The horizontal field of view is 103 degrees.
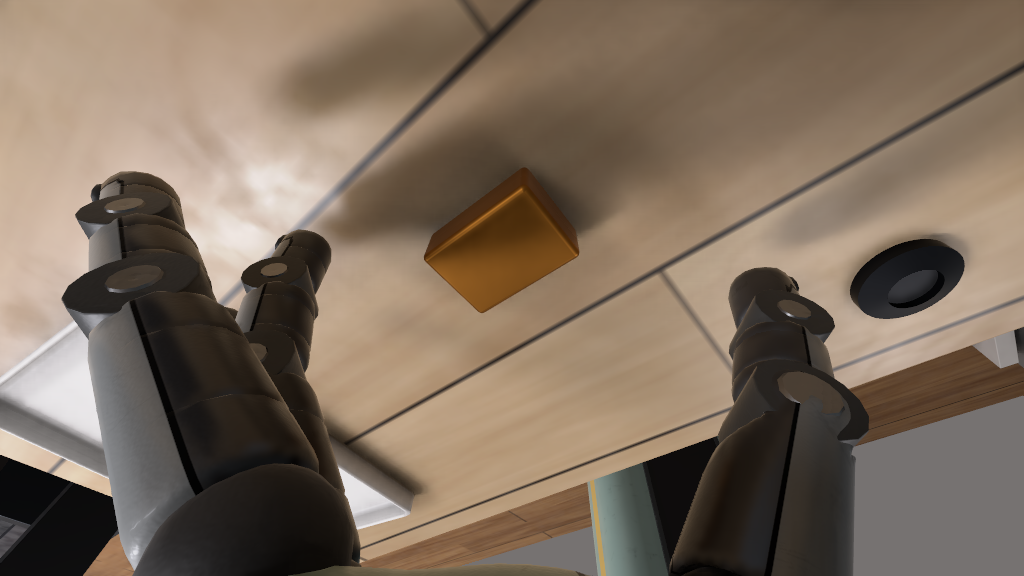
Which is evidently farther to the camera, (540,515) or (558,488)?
(540,515)

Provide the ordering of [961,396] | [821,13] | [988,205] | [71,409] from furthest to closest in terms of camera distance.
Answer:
[961,396]
[71,409]
[988,205]
[821,13]

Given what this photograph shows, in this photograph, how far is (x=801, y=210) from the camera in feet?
0.469

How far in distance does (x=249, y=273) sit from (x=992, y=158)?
228 mm

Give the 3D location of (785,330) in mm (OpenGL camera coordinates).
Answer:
(69, -11, -103)

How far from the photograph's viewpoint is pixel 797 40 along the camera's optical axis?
0.113 meters

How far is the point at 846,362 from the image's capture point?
0.186 m

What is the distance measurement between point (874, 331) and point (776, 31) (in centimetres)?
13.7

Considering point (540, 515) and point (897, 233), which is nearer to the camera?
point (897, 233)

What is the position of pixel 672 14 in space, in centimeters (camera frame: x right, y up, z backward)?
(4.4, 7.4, -11.1)

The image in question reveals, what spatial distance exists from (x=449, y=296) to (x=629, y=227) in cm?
7.7

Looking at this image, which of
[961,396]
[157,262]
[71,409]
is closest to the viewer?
[157,262]

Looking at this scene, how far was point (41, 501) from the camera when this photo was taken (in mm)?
1319

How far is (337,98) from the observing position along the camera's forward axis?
0.127 meters

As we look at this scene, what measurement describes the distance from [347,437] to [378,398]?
0.146 ft

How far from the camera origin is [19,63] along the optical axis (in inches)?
4.88

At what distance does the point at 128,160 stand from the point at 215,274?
0.049 meters

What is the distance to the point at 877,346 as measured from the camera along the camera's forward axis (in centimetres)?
18.0

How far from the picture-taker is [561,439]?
230mm

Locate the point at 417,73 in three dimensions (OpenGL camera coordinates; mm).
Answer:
(-28, 64, -122)

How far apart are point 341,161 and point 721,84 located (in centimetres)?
12.2

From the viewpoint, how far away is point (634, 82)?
0.397 ft

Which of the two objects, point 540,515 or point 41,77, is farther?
point 540,515
